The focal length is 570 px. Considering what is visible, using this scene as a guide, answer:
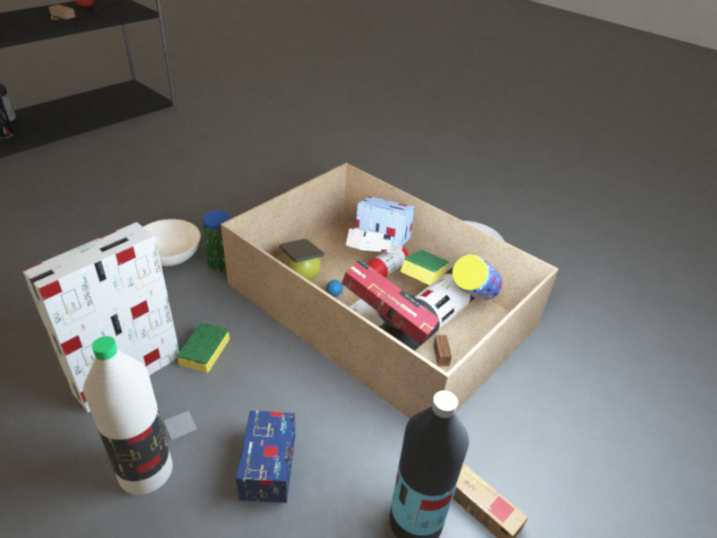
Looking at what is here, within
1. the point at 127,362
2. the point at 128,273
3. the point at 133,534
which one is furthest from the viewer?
the point at 128,273

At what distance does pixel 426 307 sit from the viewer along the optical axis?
3.887 ft

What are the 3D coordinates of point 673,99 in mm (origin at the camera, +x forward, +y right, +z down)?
(2393, 1324, -714)

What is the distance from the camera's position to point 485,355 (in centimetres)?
105.8

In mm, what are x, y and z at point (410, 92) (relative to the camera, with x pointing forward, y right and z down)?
(2284, 207, -707)

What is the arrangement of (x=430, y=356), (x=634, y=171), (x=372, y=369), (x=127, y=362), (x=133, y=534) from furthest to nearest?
(x=634, y=171) > (x=430, y=356) > (x=372, y=369) > (x=133, y=534) > (x=127, y=362)

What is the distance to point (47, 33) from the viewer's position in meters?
1.654

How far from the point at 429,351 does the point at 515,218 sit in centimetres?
60.3

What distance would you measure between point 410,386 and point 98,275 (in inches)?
22.12

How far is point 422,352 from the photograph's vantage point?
120.2cm

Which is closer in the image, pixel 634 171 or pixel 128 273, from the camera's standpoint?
pixel 128 273

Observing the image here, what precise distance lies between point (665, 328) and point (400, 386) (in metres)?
0.684

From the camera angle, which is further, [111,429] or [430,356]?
[430,356]

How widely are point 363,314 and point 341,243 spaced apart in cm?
30.8

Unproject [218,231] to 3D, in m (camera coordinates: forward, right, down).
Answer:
(1.292, -0.318, -0.084)

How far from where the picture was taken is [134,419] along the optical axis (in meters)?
0.819

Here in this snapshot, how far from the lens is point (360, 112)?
2.114 metres

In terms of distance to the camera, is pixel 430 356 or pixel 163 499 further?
pixel 430 356

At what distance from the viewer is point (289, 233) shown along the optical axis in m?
1.421

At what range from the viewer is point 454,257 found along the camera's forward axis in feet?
4.453

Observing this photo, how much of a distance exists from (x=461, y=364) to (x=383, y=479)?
0.783 ft

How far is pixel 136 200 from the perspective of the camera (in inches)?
62.42

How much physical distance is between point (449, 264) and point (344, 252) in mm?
268
